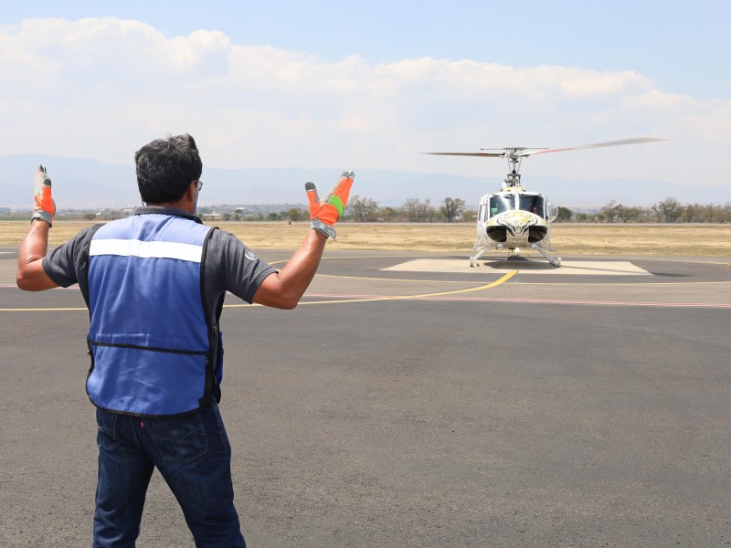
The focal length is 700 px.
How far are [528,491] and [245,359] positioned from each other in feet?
17.3

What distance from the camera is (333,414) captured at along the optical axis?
6.88 meters

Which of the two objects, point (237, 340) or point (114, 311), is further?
point (237, 340)

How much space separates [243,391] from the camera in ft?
25.3

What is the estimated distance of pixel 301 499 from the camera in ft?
15.9

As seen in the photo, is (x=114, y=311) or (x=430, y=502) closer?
(x=114, y=311)

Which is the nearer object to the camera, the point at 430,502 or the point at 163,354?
the point at 163,354

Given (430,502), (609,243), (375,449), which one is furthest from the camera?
(609,243)

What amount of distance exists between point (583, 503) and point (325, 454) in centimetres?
203

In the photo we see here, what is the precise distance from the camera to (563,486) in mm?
5109

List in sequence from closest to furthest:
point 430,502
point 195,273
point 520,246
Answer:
point 195,273 < point 430,502 < point 520,246

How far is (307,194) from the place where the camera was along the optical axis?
292cm

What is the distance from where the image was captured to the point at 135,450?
293 centimetres

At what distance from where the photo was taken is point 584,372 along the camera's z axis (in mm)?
8758

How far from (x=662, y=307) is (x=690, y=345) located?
4.69 m

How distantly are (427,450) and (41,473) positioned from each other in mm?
2983

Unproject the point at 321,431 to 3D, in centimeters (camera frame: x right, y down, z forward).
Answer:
(-40, 142, 632)

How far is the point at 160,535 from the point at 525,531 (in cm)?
224

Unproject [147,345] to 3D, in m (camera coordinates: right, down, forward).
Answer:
(-0.87, 0.29, 2.81)

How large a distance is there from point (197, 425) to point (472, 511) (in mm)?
2466

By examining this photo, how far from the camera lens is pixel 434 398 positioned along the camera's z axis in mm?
7461

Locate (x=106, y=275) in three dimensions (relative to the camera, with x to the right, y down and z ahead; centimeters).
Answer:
(-105, 1, 287)

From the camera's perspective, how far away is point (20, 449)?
5758mm
